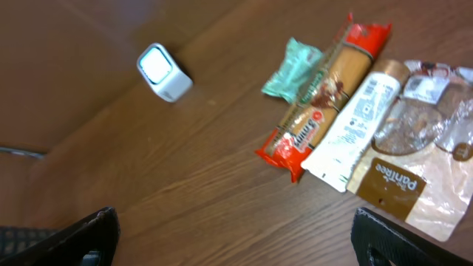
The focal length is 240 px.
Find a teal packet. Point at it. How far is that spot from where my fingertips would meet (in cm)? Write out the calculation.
Where the fingertips would meet: pixel (233, 219), depth ≈ 9.5 cm
Teal packet: pixel (303, 55), depth ≈ 46.2 cm
Forward = object depth − fingertip depth = 46.2 − 9.5 = 36.7 cm
Right of the fingertips ≈ 13.4 cm
Down from the fingertips ≈ -18.2 cm
Total distance = √(forward² + right² + down²) = √(36.7² + 13.4² + (-18.2)²) = 43.1 cm
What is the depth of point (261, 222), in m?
0.43
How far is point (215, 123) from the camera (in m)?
0.56
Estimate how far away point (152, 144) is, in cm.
64.4
